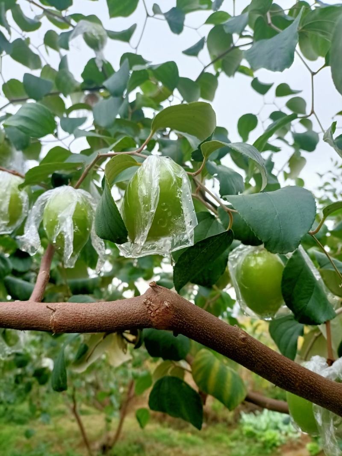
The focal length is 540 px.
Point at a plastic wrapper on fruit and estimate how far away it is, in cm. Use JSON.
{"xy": [158, 210], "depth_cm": 45.3}
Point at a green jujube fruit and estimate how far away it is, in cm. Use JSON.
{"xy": [163, 208], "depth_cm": 45.4}
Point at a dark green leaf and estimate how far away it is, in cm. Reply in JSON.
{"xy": [278, 216], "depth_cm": 38.7}
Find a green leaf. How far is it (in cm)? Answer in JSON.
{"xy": [108, 205], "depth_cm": 41.0}
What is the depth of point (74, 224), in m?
0.561
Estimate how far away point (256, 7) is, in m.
0.679
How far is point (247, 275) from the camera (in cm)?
57.3
